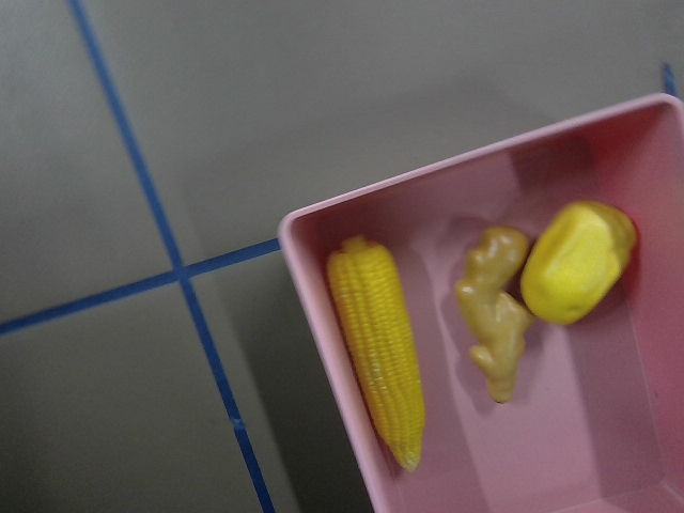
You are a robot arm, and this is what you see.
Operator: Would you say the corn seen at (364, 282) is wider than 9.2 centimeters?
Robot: no
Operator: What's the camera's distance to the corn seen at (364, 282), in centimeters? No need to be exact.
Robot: Approximately 35 centimeters.
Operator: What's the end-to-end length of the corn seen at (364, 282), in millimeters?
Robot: 183 millimeters, roughly.
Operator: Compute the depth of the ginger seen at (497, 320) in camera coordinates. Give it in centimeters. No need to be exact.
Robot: Approximately 37 centimeters.
